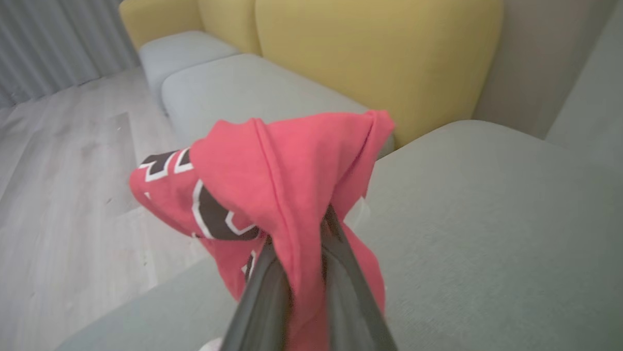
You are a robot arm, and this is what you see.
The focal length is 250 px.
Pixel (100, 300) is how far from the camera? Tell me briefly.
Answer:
Roughly 0.771 m.
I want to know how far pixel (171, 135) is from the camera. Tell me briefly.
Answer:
It's 1.554 m away.
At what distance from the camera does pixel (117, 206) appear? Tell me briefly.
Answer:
Looks like 1.104 m.
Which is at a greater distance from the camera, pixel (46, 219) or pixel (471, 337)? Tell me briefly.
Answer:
Pixel (46, 219) is more distant.
